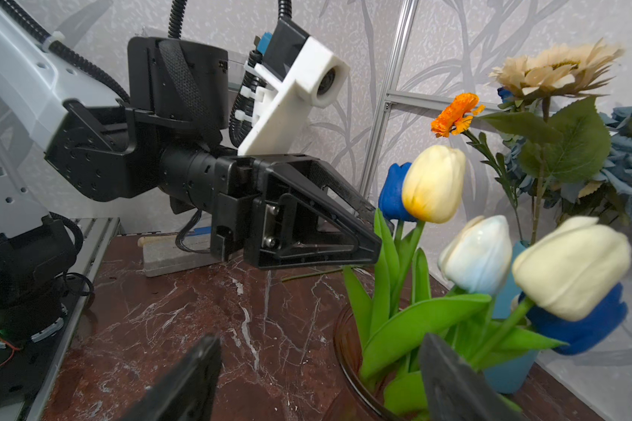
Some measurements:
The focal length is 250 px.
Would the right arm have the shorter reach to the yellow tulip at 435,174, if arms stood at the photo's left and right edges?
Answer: yes
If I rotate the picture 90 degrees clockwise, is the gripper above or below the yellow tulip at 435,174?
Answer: above
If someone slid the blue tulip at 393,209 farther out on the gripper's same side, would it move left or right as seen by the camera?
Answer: right
